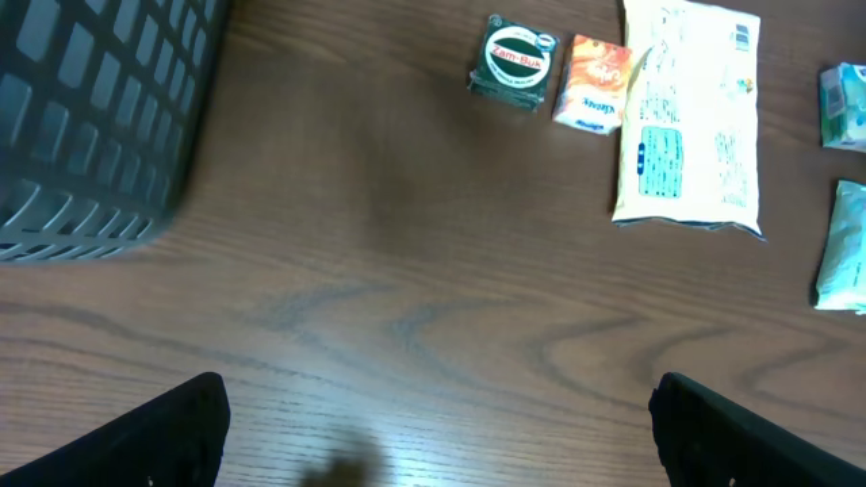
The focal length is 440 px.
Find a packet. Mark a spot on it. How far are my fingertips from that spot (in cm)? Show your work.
Where the fingertips would meet: pixel (431, 400), depth ~ 9.5 cm
Packet: pixel (690, 123), depth ~ 36.2 cm
Ahead = object depth - fingertip depth = 36.2 - 9.5 = 26.7 cm
Right of the fingertips ~ 21.2 cm
Down from the fingertips ~ -13.4 cm
Straight-line distance = sqrt(ahead**2 + right**2 + down**2) = sqrt(26.7**2 + 21.2**2 + (-13.4)**2) = 36.6 cm
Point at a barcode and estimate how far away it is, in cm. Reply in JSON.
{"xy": [740, 35], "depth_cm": 37.7}
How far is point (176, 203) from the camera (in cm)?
33.9
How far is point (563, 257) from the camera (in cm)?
37.0
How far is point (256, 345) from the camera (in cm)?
33.3
